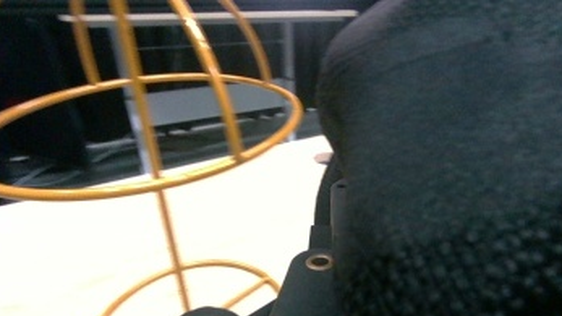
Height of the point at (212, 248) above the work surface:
0 mm
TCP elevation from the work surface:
175 mm
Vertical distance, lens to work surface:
238 mm
